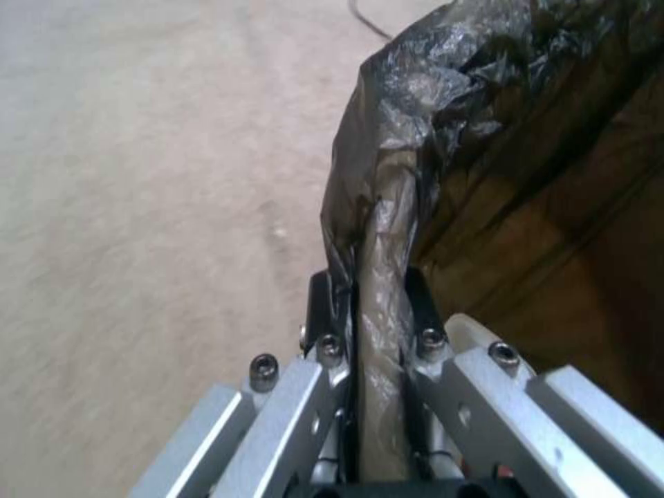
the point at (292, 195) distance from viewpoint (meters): 0.600
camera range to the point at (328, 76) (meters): 0.819
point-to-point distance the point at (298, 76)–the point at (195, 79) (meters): 0.235
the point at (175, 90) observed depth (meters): 0.724
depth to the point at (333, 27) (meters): 0.956
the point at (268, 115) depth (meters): 0.717
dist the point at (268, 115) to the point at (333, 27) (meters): 0.382
